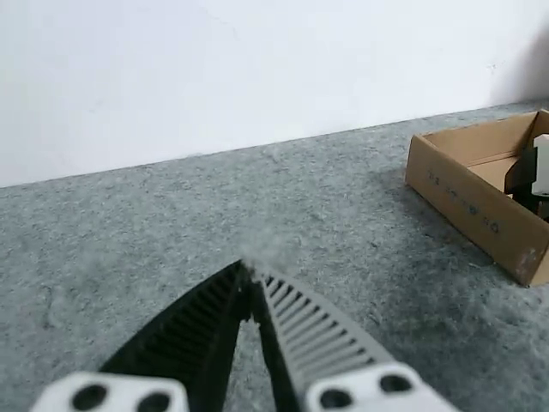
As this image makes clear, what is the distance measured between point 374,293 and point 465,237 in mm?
100

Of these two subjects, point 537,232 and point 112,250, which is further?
point 112,250

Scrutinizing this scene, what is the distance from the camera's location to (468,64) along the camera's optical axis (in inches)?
19.47

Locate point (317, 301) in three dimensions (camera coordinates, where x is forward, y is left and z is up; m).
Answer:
(0.106, -0.012, -0.026)

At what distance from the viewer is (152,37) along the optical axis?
38.8 cm

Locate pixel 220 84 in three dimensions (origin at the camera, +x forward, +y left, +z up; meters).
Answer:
(0.430, 0.060, 0.135)

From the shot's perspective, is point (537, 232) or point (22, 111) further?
point (22, 111)

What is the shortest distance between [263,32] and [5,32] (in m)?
0.25

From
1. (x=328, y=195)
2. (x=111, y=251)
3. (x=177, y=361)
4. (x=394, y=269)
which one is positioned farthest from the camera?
(x=328, y=195)

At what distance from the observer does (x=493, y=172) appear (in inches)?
15.26

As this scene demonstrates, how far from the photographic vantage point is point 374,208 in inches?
13.88

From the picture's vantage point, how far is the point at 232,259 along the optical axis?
30.8 centimetres

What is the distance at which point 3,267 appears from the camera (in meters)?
0.32

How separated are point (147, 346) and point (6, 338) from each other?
0.777ft

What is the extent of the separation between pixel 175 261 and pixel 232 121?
20.6cm

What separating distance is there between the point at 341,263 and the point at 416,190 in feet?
0.41

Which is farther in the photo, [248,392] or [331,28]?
[331,28]

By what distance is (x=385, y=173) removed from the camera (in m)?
0.40

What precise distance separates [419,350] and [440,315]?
0.107ft

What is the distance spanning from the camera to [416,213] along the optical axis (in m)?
0.34

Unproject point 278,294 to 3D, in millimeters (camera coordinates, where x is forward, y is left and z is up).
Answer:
(111, -1, -26)

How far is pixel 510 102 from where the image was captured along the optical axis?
543 mm

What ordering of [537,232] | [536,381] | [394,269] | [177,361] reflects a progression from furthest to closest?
[394,269] > [537,232] > [536,381] > [177,361]
